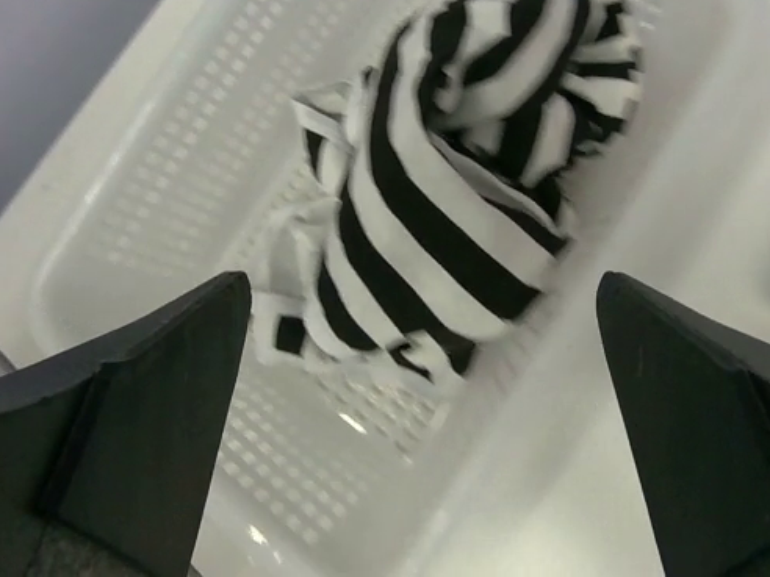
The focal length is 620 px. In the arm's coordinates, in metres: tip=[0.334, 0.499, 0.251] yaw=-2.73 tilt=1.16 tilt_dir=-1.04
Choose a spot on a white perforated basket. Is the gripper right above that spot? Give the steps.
White perforated basket: pixel (337, 476)
Where the gripper would land: (502, 330)
Offset right in the picture ≈ -0.107 m
Offset up in the picture ≈ -0.075 m
Picture right, in the arm's axes = (cos(yaw), sin(yaw)) = (cos(-2.73), sin(-2.73)) = (-0.916, -0.400)
Picture up, in the arm's axes = (-sin(yaw), cos(yaw)) = (0.400, -0.916)
Move = offset right · picture right + offset up · picture up = -0.107 · (-0.916, -0.400) + (-0.075) · (0.400, -0.916) = (0.068, 0.112) m
New position = tip + move = (0.334, 0.499) + (0.068, 0.112) = (0.402, 0.611) m
Distance to move = √(0.068² + 0.112²) = 0.131 m
Lined up (within 0.02 m)? 0.131 ≥ 0.02, so no
